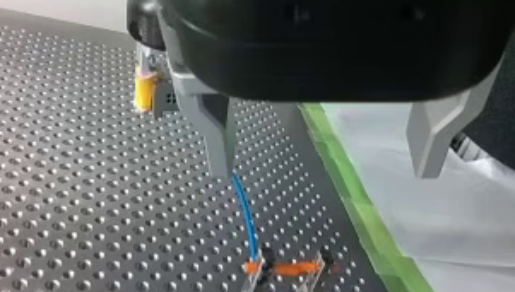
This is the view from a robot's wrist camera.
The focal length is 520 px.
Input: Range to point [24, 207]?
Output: Point [24, 207] sits 0.420 metres from the camera.
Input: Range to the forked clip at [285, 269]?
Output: The forked clip at [285, 269] sits 0.198 metres from the camera.
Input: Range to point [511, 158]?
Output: Point [511, 158] sits 0.809 metres from the camera.
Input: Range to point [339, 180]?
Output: Point [339, 180] sits 0.601 metres from the camera.
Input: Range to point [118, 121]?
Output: Point [118, 121] sits 0.568 metres from the camera.
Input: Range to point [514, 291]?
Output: Point [514, 291] sits 0.521 metres from the camera.
